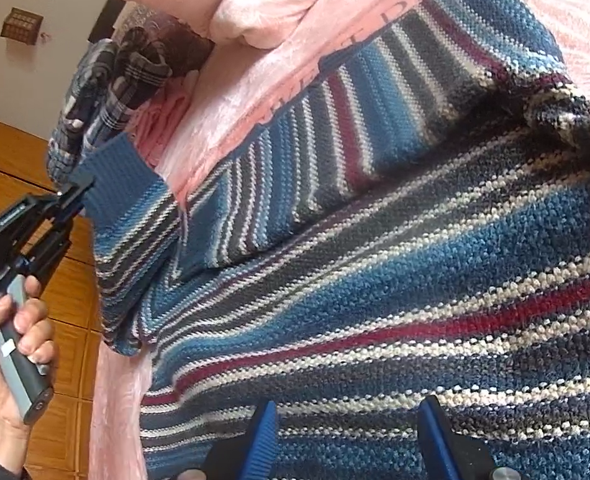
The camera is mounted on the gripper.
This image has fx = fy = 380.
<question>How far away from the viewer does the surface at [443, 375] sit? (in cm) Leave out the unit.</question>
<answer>14.5</answer>
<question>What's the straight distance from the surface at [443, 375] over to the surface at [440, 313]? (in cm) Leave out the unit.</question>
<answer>3.1</answer>
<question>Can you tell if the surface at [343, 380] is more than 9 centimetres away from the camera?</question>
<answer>Yes.</answer>
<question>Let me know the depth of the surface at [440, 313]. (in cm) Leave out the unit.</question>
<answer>16.5</answer>
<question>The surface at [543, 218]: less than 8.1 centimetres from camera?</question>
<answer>No.</answer>
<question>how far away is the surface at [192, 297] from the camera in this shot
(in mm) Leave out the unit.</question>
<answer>398</answer>
